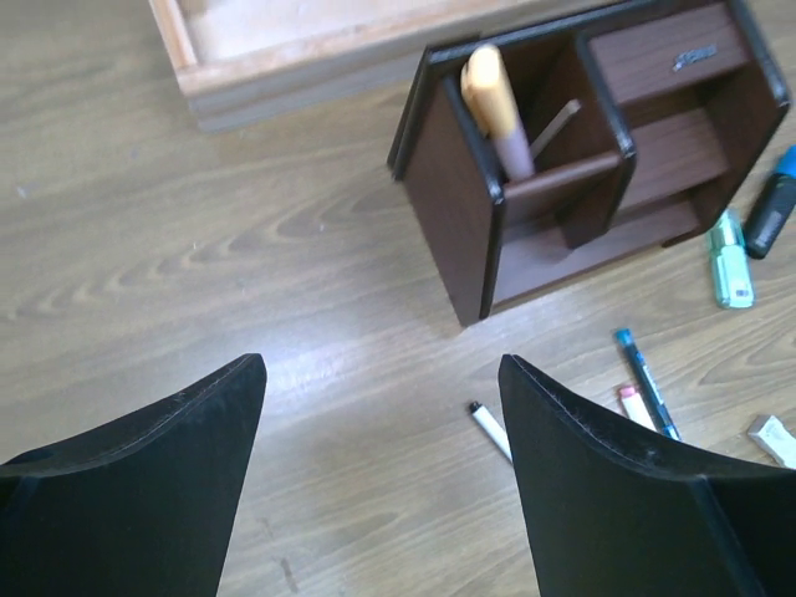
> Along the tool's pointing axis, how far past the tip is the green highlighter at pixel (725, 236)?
About 20.4 cm along the axis.
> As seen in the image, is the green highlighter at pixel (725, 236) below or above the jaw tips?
The green highlighter at pixel (725, 236) appears above the jaw tips in the image.
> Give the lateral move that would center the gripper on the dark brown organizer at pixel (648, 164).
Estimate: 15.9 cm to the right.
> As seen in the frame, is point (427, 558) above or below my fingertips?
Point (427, 558) appears below the fingertips in the frame.
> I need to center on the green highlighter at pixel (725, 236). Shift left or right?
The green highlighter at pixel (725, 236)? right.
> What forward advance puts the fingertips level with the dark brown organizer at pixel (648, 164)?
17.5 cm from the fingertips.
